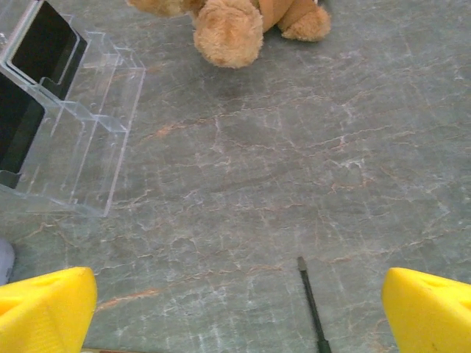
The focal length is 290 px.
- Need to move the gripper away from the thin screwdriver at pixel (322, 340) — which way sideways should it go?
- left
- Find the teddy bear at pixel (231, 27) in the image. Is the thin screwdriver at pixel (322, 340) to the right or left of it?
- right
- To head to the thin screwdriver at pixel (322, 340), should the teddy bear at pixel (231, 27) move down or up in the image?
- down
